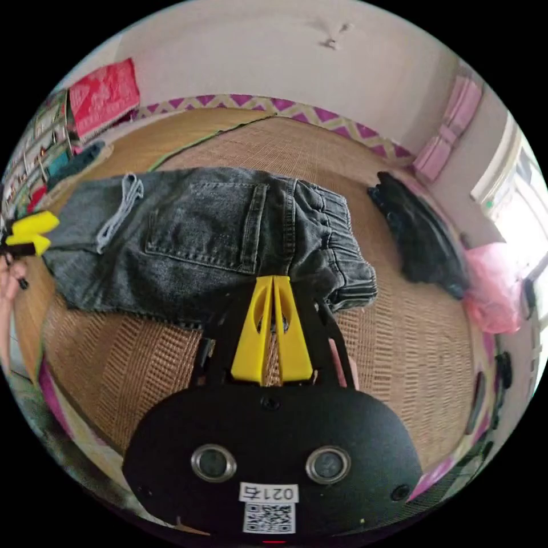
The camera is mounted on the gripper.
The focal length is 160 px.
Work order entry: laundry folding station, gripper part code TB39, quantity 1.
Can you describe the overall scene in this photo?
A black gripper with yellow jaws reaches toward a pair of dark grey denim pants laid on a woven mat. Another dark garment and a pink bag lie to the right, near a pink curtain and a bright window. A second yellow-tipped gripper is visible at the left edge.
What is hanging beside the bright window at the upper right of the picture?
A pink curtain
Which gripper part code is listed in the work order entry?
The gripper part code listed is TB39.
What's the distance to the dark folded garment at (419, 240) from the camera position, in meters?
0.230 m
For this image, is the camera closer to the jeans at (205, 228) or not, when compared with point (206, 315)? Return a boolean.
false
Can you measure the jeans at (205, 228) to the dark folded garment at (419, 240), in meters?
0.363 m
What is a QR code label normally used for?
It is scanned with a camera to identify an item or look up information.
